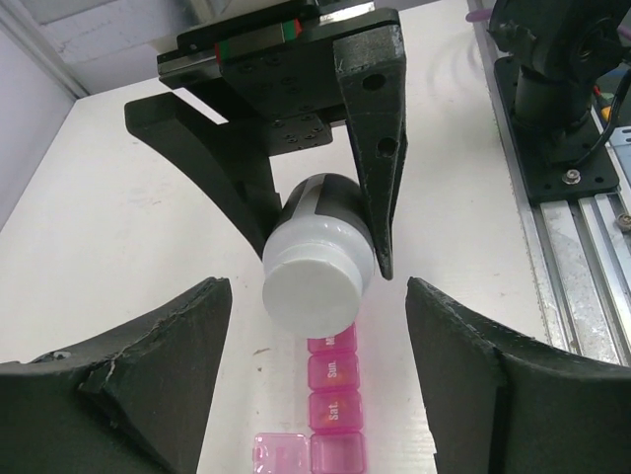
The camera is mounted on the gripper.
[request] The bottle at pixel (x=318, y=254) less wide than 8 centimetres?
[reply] Yes.
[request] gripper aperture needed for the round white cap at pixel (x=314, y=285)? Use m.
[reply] Maybe 0.038 metres.
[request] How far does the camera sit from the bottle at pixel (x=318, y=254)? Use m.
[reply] Depth: 0.147 metres.
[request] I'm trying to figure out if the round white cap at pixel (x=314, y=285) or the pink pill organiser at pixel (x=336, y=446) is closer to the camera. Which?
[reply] The round white cap, by the look of it.
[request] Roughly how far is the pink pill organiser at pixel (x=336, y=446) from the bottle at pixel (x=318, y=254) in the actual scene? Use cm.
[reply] Estimated: 18.6 centimetres.
